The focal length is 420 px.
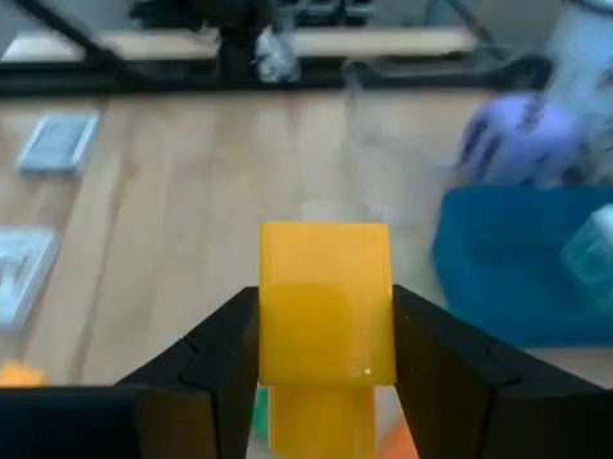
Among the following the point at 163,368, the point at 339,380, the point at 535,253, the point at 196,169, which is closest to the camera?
the point at 163,368

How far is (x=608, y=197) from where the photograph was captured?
1.230 ft

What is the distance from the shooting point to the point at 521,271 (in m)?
0.394

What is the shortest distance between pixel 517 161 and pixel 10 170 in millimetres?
532

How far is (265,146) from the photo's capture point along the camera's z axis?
489 millimetres

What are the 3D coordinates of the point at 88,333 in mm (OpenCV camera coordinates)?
(-176, 84, 320)

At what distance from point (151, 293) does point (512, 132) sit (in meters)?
0.365

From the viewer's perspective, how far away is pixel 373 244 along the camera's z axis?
0.327 ft

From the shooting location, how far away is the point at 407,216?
0.431m

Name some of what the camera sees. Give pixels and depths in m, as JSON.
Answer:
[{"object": "yellow brick", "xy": [325, 306], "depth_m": 0.094}]

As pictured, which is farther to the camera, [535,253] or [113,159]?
[113,159]

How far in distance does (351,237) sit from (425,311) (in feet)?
0.079

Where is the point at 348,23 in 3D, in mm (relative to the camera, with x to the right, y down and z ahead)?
(208, -1034, 2083)

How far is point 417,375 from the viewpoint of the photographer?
82mm

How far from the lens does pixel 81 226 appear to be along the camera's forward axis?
39.0cm

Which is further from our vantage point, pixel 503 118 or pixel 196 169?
pixel 196 169

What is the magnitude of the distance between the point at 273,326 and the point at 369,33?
0.692 meters

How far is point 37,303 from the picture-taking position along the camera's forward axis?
0.333 meters
